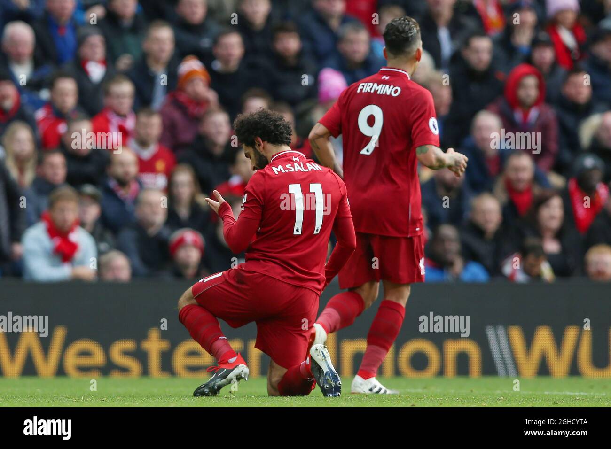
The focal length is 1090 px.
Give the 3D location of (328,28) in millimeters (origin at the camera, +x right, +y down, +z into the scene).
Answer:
(276, -2372, 13148)

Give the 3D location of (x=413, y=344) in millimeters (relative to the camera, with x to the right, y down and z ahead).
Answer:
(1066, 1186, 10680)

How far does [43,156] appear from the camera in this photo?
1113 centimetres

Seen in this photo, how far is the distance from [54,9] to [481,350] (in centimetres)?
609

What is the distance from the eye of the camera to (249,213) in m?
6.59

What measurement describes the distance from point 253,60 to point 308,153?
5.72 feet

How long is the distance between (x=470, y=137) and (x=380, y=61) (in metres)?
1.50

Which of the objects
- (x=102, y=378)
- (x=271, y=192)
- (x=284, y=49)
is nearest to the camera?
(x=271, y=192)

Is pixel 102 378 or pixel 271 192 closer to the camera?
pixel 271 192

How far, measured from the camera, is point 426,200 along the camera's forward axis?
11.7m

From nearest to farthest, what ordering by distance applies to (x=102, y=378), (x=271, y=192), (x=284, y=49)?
(x=271, y=192)
(x=102, y=378)
(x=284, y=49)

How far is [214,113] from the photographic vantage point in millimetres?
11648

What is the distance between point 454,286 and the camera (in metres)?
10.7

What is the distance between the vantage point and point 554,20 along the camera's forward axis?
13.8 m

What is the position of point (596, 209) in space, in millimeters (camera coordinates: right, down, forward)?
(3238, -170, 12086)

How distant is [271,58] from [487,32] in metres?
3.02

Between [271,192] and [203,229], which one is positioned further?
[203,229]

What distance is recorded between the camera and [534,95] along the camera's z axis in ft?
41.3

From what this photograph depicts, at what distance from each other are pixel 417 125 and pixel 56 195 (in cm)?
454

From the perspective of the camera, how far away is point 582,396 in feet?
25.3

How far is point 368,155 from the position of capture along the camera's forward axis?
7.51 metres

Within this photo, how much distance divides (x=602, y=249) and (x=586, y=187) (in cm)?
83

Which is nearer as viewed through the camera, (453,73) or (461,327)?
(461,327)
